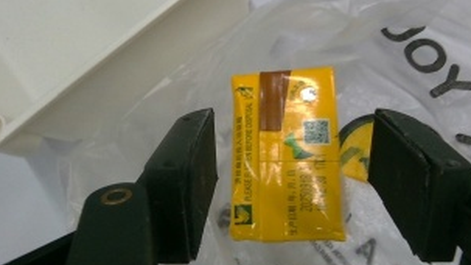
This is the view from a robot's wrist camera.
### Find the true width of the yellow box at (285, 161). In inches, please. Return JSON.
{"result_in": 1.5}

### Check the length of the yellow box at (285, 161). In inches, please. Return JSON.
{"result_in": 2.4}

